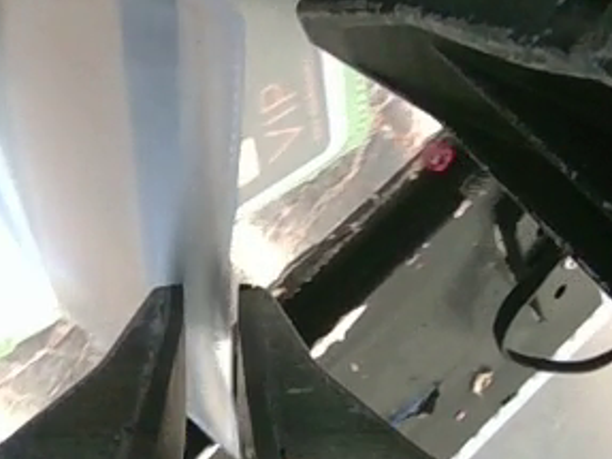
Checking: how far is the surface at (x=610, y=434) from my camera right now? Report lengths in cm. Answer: ~46.8 centimeters.
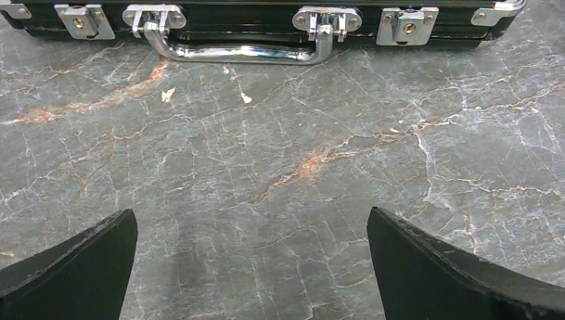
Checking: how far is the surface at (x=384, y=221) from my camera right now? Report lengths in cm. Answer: ~13.4 centimeters.
